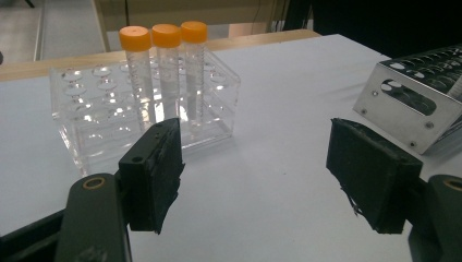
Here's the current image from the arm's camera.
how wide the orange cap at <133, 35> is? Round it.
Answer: 2 cm
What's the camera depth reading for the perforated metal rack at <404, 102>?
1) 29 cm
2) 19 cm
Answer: 1)
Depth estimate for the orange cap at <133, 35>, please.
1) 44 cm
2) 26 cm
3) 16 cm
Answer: 3)
